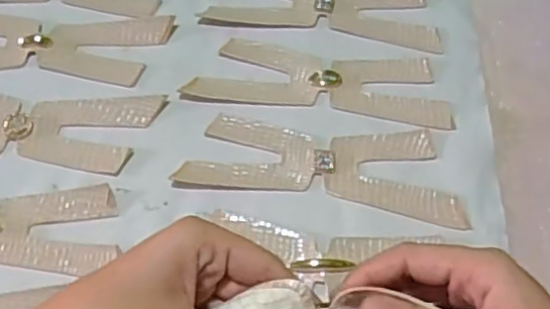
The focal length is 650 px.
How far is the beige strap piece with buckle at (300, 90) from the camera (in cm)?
60.3
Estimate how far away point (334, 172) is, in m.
0.557
